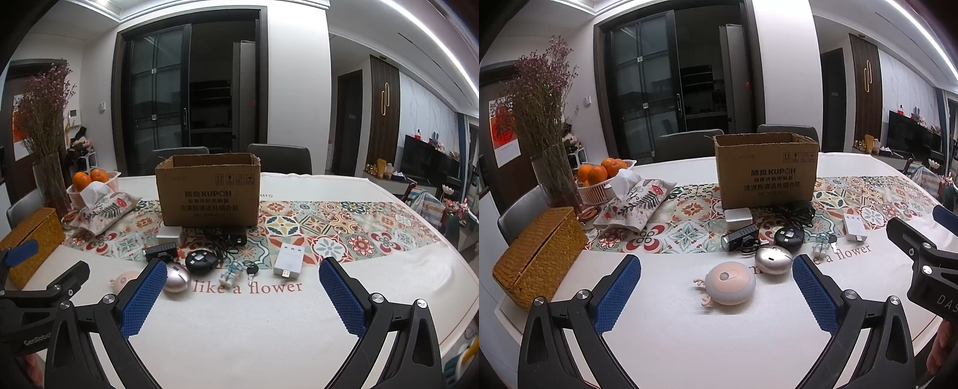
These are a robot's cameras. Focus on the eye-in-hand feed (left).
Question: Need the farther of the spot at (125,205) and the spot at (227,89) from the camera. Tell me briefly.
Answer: the spot at (227,89)

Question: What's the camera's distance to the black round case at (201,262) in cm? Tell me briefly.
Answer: About 29.9 cm from the camera.

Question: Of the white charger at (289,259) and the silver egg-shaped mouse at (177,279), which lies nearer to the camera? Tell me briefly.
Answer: The silver egg-shaped mouse is closer to the camera.

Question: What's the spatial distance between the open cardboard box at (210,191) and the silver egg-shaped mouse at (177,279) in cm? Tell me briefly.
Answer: My estimate is 20.0 cm.

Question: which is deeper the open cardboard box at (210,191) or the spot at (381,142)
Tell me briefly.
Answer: The spot at (381,142) is the farther one.

